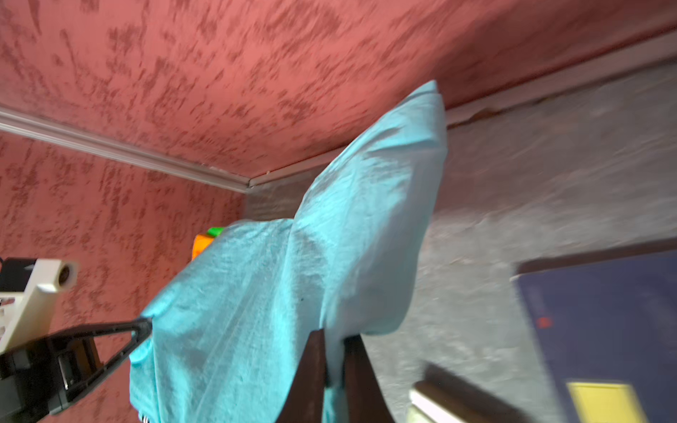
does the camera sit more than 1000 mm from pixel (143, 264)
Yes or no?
No
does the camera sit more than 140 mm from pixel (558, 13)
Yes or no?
Yes
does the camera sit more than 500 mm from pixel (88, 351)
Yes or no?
No
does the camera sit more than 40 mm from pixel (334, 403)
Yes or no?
Yes
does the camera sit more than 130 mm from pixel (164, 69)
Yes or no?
Yes
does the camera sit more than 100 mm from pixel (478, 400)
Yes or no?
Yes
